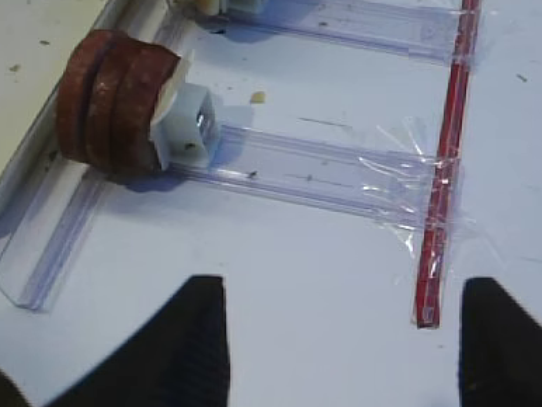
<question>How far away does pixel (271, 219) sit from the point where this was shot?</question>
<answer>Looks like 0.317 meters.</answer>
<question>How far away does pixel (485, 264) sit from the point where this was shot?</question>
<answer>Looks like 0.298 meters.</answer>
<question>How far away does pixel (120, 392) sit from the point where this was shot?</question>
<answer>Looks like 0.085 meters.</answer>
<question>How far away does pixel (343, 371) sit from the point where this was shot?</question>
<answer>Looks like 0.277 meters.</answer>
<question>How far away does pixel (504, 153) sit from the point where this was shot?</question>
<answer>Looks like 0.327 meters.</answer>
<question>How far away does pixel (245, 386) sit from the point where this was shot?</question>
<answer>Looks like 0.277 meters.</answer>
